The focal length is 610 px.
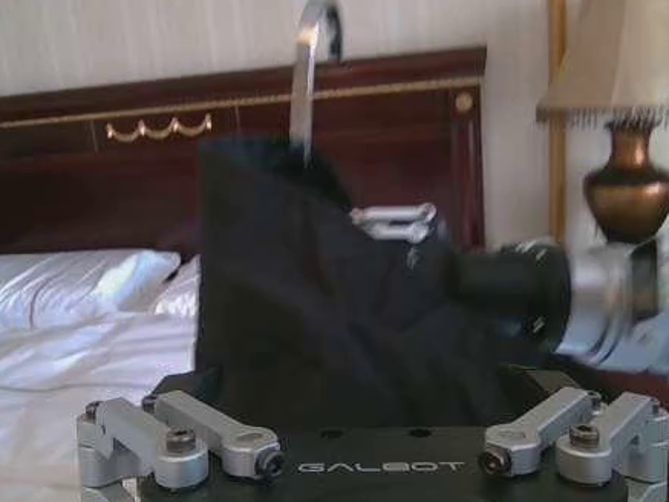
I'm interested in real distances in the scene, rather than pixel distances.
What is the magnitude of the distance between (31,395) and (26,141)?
3.811ft

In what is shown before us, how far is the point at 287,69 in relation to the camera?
5.591 feet

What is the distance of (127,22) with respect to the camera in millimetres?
1813

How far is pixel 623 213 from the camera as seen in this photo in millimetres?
1427

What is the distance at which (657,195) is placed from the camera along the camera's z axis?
1.395 m

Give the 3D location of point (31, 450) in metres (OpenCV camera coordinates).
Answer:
(-0.468, 0.309, 0.929)

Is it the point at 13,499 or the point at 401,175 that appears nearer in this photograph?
the point at 13,499

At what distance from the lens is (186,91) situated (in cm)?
178.0

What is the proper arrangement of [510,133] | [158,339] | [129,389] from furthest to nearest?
[510,133], [158,339], [129,389]

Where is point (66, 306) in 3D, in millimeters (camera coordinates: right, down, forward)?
(-718, 150, 1610)

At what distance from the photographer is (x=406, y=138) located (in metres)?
1.715

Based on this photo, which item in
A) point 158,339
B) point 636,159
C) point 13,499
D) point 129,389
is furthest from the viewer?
point 636,159

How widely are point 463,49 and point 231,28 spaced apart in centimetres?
67.8

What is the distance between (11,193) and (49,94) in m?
0.387

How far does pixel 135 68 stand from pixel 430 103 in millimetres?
917

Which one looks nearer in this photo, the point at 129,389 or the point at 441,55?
the point at 129,389

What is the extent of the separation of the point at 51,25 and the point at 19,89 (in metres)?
0.243

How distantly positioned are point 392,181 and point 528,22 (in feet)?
1.863

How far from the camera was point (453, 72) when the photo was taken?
1.619 metres

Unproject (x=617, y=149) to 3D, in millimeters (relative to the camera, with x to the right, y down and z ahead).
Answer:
(685, -247, 1451)

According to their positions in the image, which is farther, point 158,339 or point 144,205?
point 144,205

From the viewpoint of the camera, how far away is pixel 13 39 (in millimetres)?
1894

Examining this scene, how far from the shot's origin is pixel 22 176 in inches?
77.96
